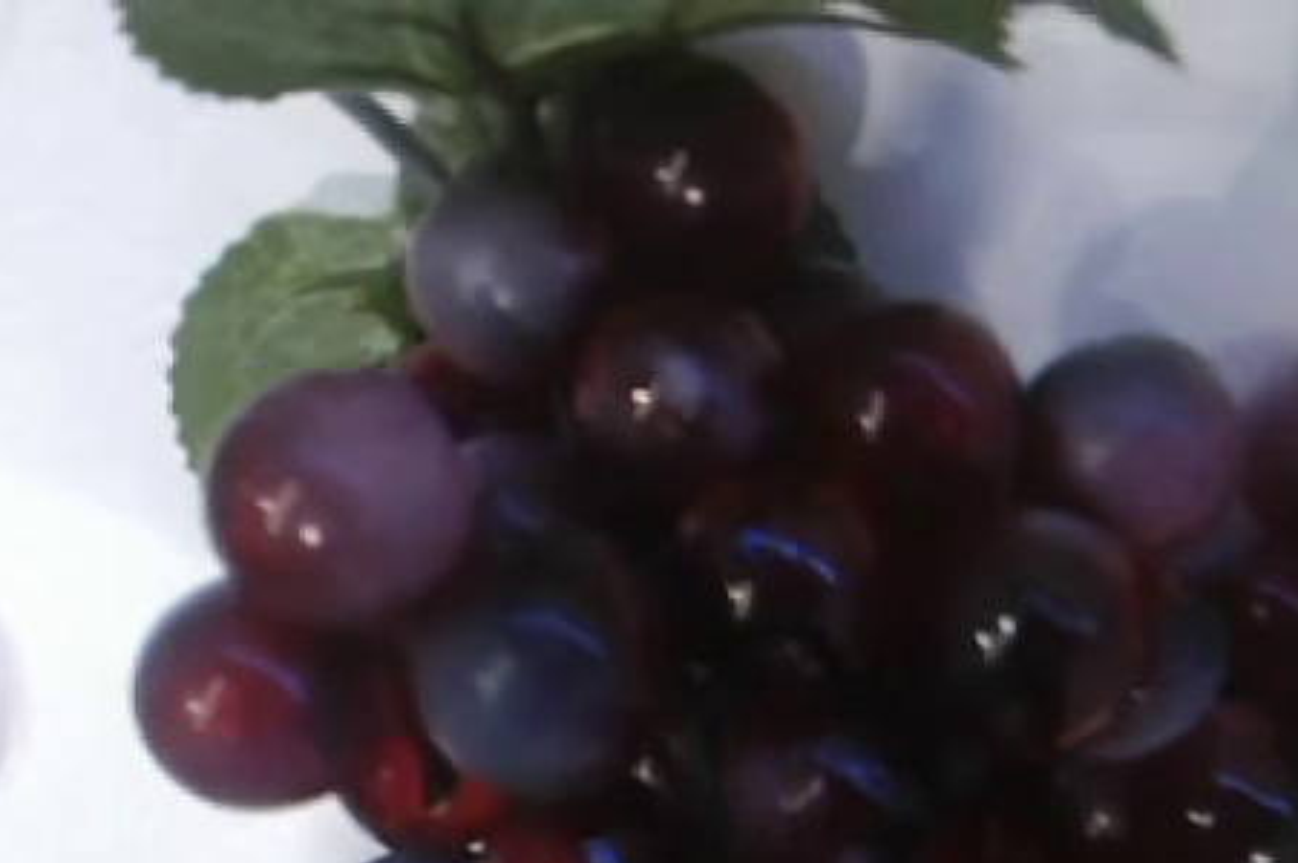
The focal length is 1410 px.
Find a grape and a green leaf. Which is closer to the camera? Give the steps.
Grape: at (341, 487), depth: about 9.5 cm
Green leaf: at (303, 294), depth: about 15.2 cm
Depths: 9.5 < 15.2
Closer to the camera: grape
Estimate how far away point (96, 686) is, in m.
0.17
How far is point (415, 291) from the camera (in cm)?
12.2
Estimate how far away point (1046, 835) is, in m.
0.12
